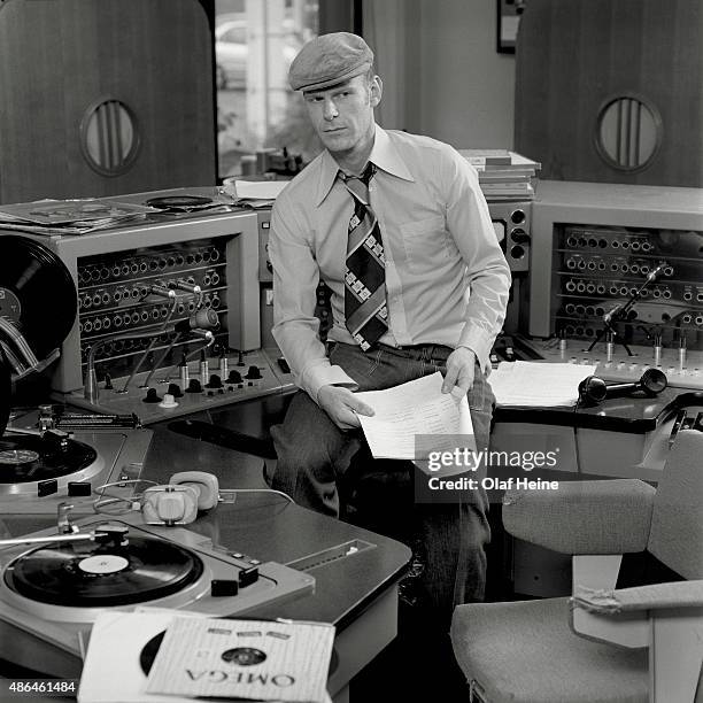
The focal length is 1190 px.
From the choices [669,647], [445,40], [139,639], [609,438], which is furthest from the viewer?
[445,40]

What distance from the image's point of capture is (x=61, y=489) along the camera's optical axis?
7.18ft

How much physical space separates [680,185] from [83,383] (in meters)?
2.97

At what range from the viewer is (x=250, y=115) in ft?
22.9

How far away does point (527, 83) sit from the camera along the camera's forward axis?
5207 millimetres

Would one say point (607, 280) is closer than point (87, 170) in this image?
Yes

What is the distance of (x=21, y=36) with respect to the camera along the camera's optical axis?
448 cm

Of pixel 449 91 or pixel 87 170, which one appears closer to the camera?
pixel 87 170

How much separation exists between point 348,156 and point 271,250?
29 cm

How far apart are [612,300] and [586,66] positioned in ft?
7.00

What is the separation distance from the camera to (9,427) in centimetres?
257

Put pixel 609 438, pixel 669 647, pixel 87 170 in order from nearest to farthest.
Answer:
pixel 669 647 < pixel 609 438 < pixel 87 170

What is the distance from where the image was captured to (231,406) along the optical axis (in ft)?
9.45

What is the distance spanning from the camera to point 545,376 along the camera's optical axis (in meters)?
2.93

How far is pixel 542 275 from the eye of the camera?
3.26 meters

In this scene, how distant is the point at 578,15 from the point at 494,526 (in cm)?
274

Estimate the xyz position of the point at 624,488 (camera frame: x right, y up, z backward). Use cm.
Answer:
(51, -25, -221)

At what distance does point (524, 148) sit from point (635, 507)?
328 cm

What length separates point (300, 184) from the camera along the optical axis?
2.82m

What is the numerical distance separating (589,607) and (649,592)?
93 millimetres

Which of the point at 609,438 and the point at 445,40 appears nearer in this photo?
the point at 609,438

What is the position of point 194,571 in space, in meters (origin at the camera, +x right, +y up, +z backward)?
(-0.23, -0.32, -1.75)

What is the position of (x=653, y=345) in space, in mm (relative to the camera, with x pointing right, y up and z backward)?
(801, 17, -3170)
